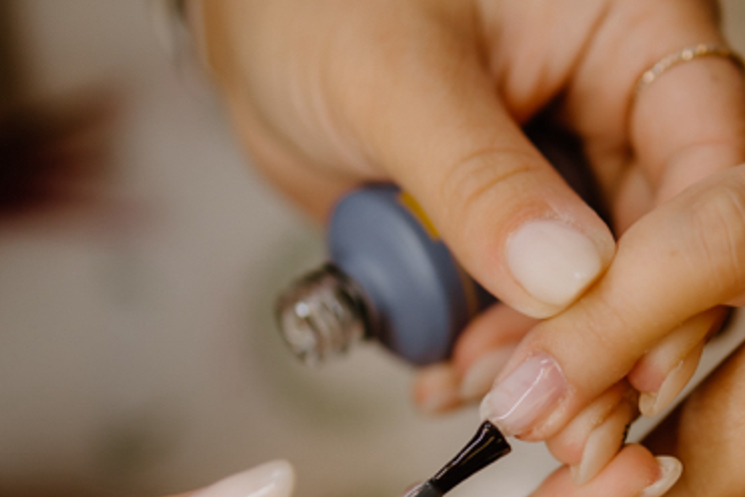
> Camera-wise, the bottle of polish held in hand at (x=401, y=271) or pixel (x=665, y=265), which is closer?
Pixel (x=665, y=265).
> How far off is the bottle of polish held in hand at (x=401, y=271) from pixel (x=665, y=265)?
About 5.4 cm.
> What depth does the camera see pixel (x=123, y=309) at?
About 34.1 cm.
